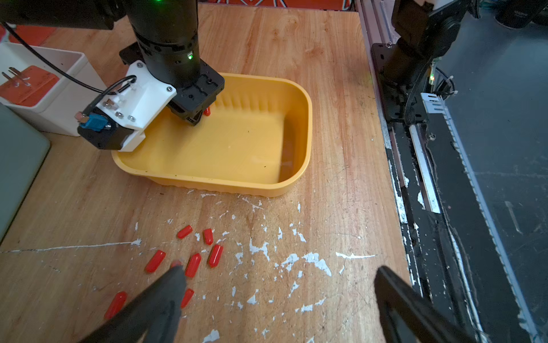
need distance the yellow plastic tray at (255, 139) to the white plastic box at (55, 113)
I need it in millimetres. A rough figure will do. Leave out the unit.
282
